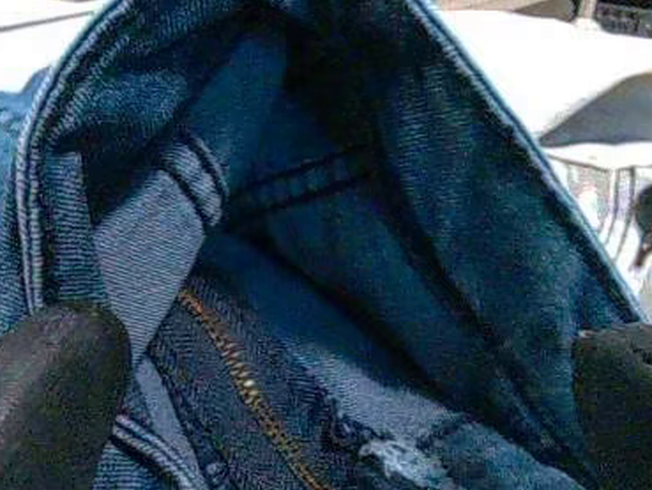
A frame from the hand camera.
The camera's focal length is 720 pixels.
(1) Taking depth into account, what's the distance between the spot at pixel (23, 379) and the spot at pixel (483, 184) in inches?
Solution: About 3.4 inches
(2) How far is the spot at pixel (317, 252) from me, looking through this camera in inches?
Solution: About 6.1 inches
(3) what is distance between the spot at pixel (449, 82) and the spot at pixel (454, 319)
Give it in inches.
Solution: About 1.9 inches
(4) In this picture, how far from the camera is the spot at pixel (110, 73) in inches?
Solution: About 4.0 inches
(5) Tell me which of the spot at pixel (631, 469) and the spot at pixel (454, 319) sits nearer to the lens.
Solution: The spot at pixel (631, 469)
